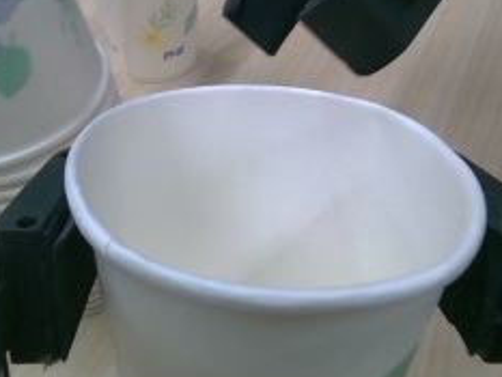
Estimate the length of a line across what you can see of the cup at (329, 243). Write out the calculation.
Physical span ≈ 5.3 cm
Opposite edges: (89, 243), (479, 243)
Span in pixels = 479 − 89 = 390 px
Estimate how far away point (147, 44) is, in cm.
27.8
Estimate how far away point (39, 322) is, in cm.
7.2
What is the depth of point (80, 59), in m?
0.136
